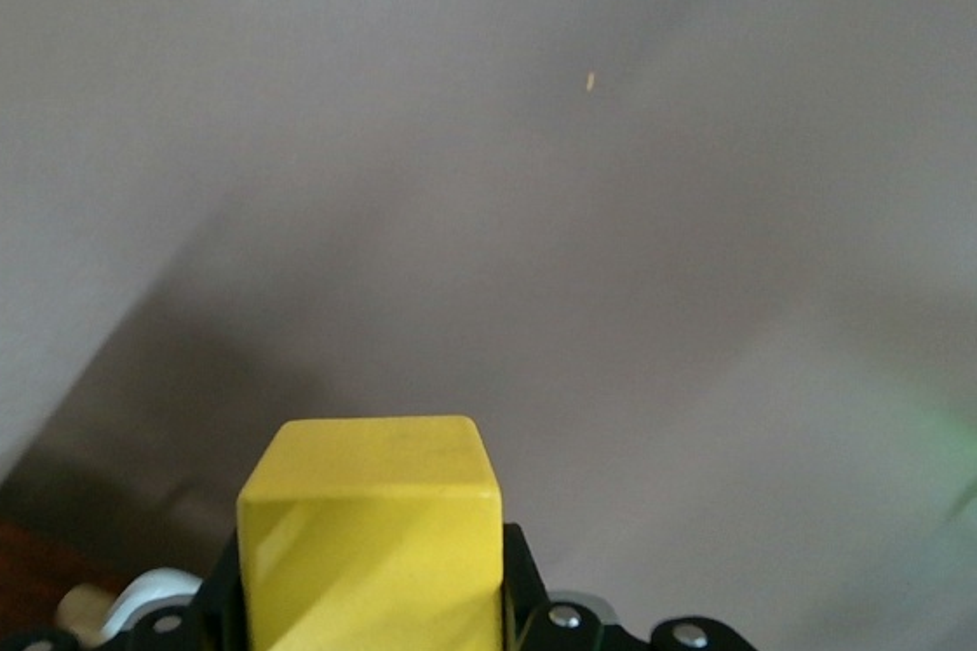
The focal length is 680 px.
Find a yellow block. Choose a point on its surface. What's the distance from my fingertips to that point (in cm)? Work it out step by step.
Where the fingertips would meet: pixel (379, 554), depth ≈ 16.4 cm
Yellow block: pixel (368, 516), depth ≈ 12.6 cm
Ahead = object depth - fingertip depth = 12.6 - 16.4 = -3.8 cm
Right of the fingertips ≈ 0.0 cm
Down from the fingertips ≈ -2.1 cm
Straight-line distance = √(ahead² + right² + down²) = √((-3.8)² + 0.0² + (-2.1)²) = 4.3 cm
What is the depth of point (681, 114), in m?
0.391
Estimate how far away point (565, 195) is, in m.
0.398
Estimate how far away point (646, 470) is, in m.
0.485
